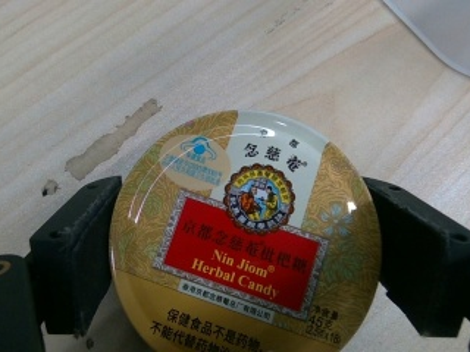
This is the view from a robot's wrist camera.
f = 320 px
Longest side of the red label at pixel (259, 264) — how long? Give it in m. 0.036 m
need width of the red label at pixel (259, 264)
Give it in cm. 1.5 cm
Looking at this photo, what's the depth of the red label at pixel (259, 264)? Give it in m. 0.080 m
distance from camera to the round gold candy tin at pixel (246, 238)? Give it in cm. 8.1 cm
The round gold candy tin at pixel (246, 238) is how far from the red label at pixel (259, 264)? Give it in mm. 7 mm
